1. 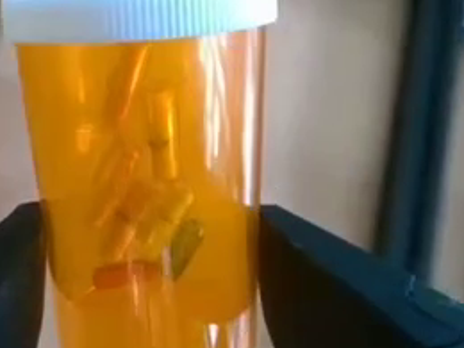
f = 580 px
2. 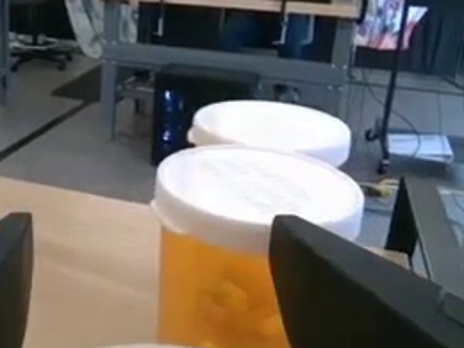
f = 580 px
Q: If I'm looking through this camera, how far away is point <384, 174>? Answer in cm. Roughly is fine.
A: 336 cm
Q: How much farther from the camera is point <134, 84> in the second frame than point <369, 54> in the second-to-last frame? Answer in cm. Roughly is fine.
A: 305 cm
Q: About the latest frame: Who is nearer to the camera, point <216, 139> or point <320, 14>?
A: Point <216, 139>
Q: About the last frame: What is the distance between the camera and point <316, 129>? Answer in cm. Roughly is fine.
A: 18 cm
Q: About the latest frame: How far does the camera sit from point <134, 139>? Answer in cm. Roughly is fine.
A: 323 cm
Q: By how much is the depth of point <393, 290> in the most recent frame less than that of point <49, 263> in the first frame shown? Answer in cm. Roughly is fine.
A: 2 cm
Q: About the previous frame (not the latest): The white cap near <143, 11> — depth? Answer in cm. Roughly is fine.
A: 8 cm
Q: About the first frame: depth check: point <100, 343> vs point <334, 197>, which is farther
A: Point <334, 197>
